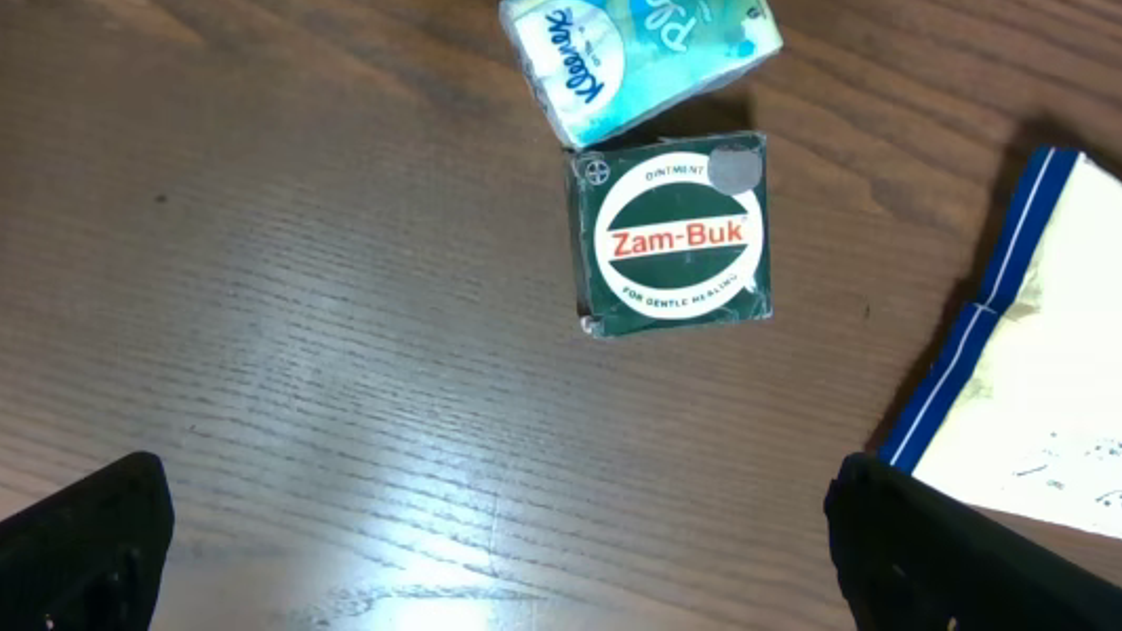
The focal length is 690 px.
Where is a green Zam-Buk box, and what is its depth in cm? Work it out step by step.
Position in the image: (668, 202)
Edge pixels: (573, 245), (767, 224)
Size in the image = √((767 − 573)² + (245 − 224)²) = 195 px
Actual size ≈ 6.4 cm
Distance = focal length × actual size ÷ size in the image = 690 × 6.4 ÷ 195 = 22.6 cm
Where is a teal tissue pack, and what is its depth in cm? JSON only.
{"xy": [640, 24], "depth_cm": 20.2}
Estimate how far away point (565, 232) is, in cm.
24.7
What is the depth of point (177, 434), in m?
0.257
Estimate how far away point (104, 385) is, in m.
0.252
